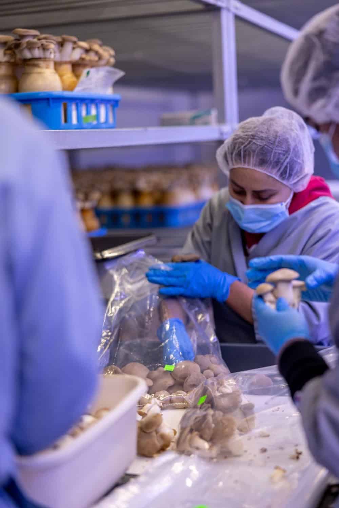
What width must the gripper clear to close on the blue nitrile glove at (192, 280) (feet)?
0.3
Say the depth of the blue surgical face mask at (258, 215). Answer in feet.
7.5
